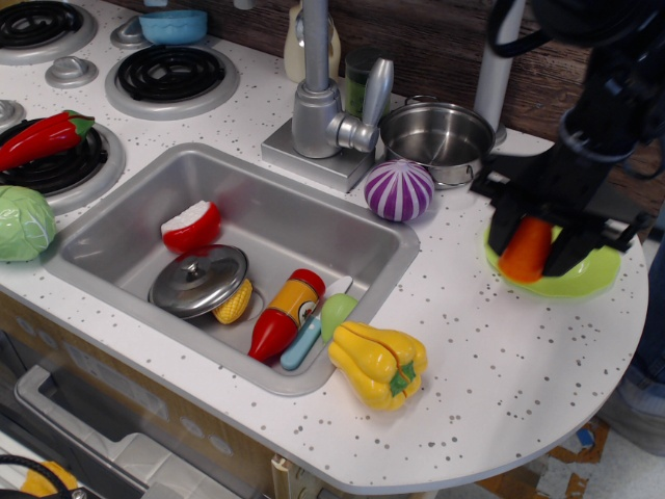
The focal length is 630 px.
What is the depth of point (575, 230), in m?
0.389
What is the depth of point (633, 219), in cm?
36.8
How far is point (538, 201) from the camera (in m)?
0.392
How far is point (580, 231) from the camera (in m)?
0.382
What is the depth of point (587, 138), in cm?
33.4
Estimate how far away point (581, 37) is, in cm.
23.1
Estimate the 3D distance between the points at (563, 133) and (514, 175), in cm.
4.5
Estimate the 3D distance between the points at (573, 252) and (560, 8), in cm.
21.2
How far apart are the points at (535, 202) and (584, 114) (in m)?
0.073
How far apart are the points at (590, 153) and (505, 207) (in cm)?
6.9
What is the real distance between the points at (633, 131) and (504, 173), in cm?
7.6
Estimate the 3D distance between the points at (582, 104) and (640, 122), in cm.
3.0
